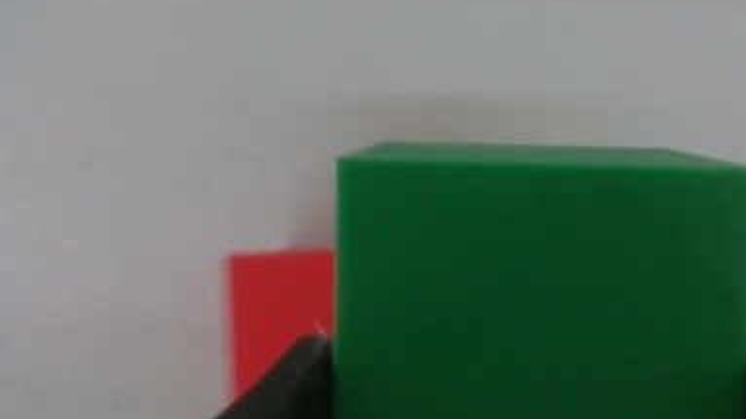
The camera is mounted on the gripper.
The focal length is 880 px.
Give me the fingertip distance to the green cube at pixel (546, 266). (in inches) approx. 0.9 in
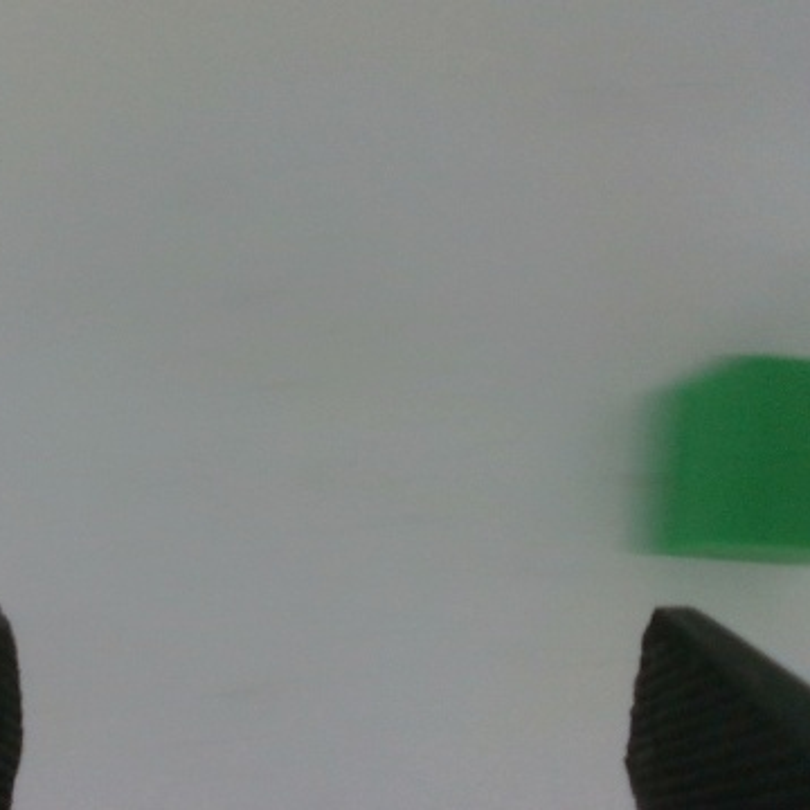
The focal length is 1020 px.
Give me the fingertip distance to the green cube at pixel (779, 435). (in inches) approx. 7.8 in
